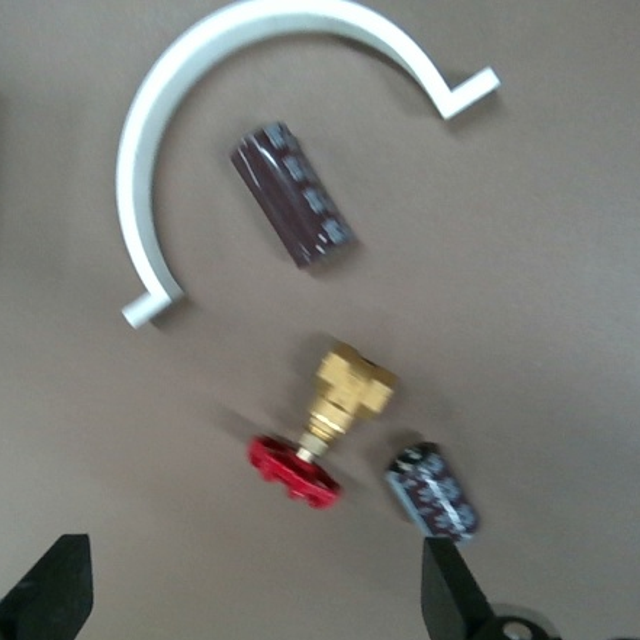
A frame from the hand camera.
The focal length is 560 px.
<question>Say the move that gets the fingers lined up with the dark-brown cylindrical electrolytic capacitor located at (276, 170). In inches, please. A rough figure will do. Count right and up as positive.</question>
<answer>(+0, +5)</answer>
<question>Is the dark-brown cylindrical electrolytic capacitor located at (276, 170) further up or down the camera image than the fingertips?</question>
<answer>Up</answer>
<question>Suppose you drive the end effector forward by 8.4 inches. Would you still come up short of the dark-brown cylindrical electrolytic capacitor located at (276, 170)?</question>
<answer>Nope</answer>
